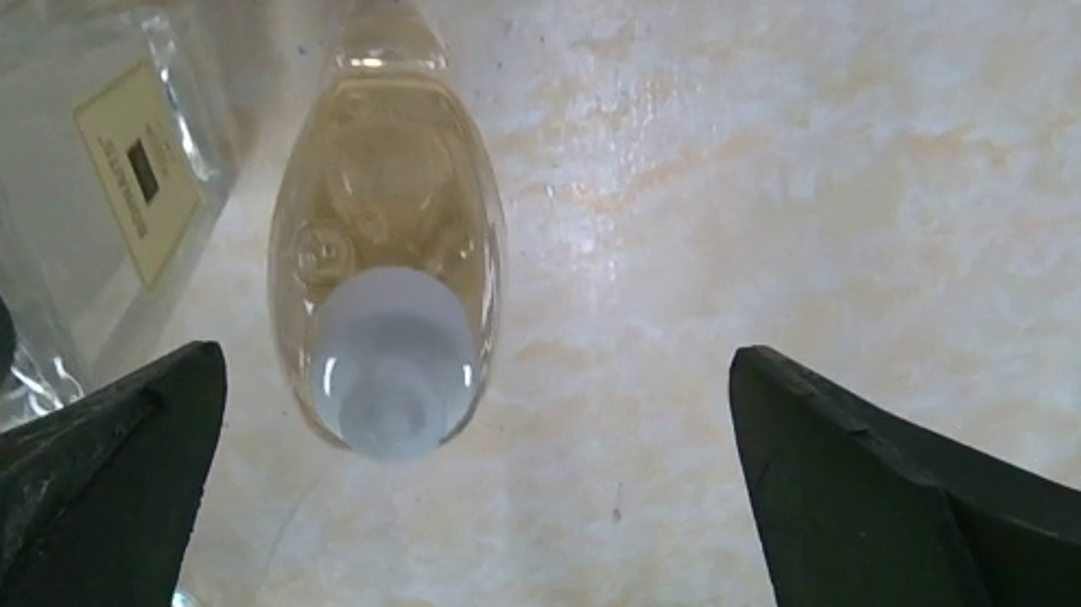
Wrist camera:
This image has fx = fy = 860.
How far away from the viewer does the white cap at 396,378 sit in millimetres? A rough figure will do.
156
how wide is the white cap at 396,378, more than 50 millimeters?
No
